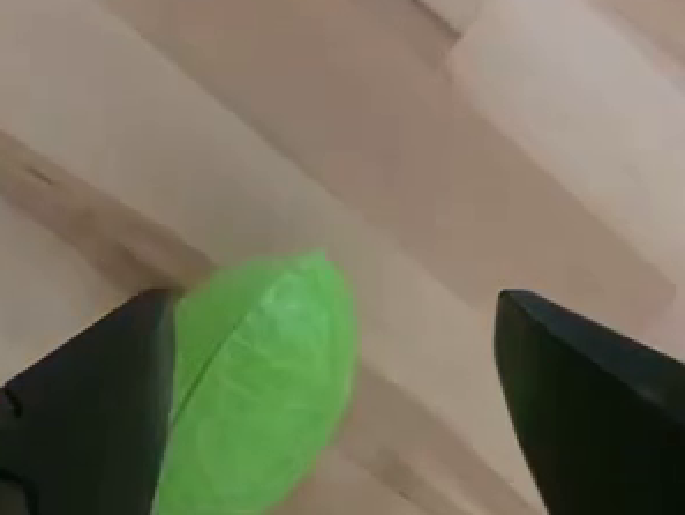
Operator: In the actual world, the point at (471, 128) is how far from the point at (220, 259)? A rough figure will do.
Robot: Roughly 3 inches in a straight line.
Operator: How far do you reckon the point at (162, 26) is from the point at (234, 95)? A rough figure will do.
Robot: 1 inch or so.
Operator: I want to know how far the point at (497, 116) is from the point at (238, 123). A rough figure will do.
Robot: Around 3 inches.
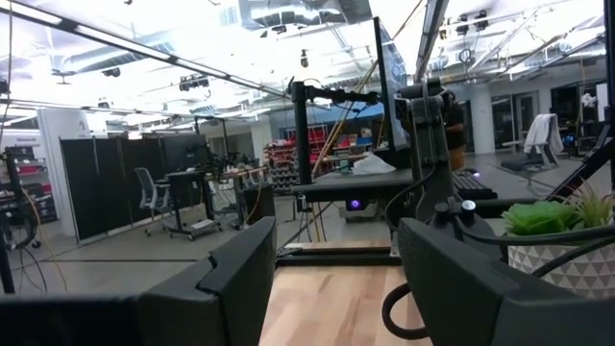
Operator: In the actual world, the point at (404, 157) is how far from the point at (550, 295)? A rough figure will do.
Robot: Roughly 49 inches in a straight line.
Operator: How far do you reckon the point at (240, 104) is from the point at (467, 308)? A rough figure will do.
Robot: 213 inches or so.
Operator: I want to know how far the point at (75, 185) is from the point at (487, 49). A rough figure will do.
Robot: Around 238 inches.
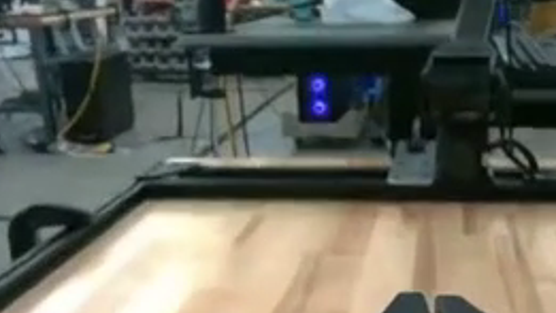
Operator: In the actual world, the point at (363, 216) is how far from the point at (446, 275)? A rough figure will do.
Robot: Roughly 6 inches in a straight line.
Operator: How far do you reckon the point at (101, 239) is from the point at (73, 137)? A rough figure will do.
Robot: 135 inches or so.
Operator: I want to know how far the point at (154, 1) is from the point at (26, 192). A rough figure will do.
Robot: Around 62 inches.
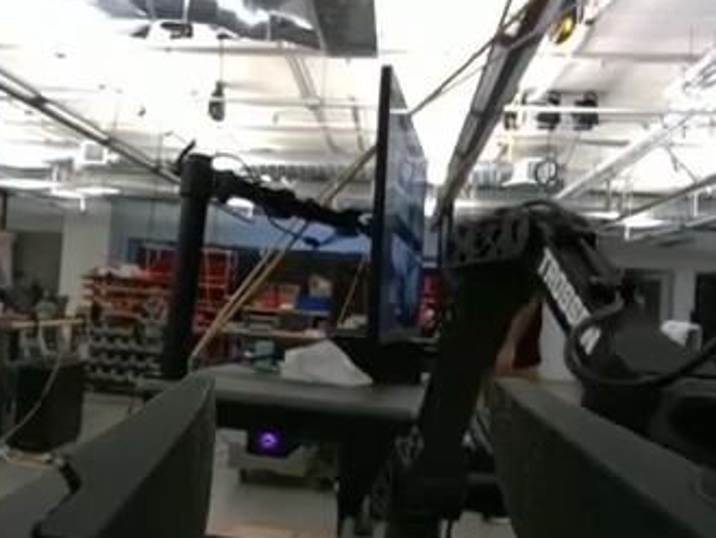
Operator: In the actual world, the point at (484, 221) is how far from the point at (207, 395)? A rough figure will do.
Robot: Roughly 19 inches in a straight line.
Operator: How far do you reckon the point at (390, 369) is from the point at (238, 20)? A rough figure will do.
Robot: 110 inches or so.
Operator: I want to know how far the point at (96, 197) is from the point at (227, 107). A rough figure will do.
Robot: Around 47 inches.
